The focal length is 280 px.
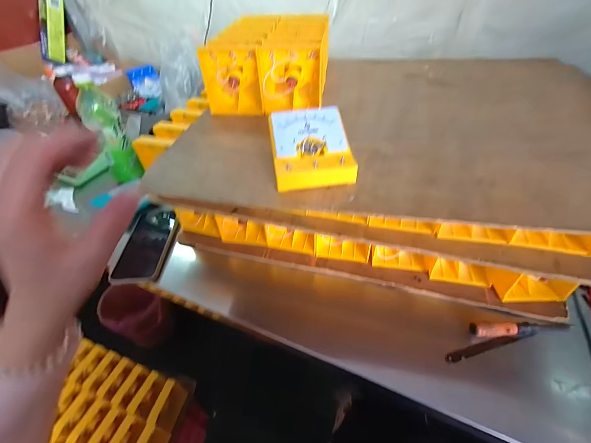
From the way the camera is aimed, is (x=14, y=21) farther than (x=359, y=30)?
Yes

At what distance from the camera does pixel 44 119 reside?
0.865 metres

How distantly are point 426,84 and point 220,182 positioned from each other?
39.3cm

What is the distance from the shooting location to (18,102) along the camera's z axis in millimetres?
837

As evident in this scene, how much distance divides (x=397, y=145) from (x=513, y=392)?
35.6cm

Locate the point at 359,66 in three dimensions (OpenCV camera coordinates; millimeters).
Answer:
(121, -297, 544)

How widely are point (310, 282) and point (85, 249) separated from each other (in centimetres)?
40.9

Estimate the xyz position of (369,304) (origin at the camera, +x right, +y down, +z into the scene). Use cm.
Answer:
(13.5, 15.2, 52.3)

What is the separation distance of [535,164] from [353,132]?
196 millimetres

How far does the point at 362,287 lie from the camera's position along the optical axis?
0.531 m

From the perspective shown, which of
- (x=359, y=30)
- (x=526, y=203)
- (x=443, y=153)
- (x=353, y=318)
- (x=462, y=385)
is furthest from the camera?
(x=359, y=30)

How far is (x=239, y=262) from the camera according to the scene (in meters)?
0.544

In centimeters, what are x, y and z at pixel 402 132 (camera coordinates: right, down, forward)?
(13.8, -11.4, 36.5)

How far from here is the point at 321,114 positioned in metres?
0.316

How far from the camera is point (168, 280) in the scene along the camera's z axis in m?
0.817

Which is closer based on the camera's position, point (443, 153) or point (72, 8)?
point (443, 153)

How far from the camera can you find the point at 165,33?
0.936m

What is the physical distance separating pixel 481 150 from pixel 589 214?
0.114m

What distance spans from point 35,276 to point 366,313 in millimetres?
470

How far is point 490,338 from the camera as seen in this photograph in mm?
352

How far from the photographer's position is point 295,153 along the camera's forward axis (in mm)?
296

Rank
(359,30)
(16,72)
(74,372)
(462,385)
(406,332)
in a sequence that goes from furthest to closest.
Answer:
(16,72) > (359,30) > (74,372) > (406,332) > (462,385)

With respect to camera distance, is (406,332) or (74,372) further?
(74,372)
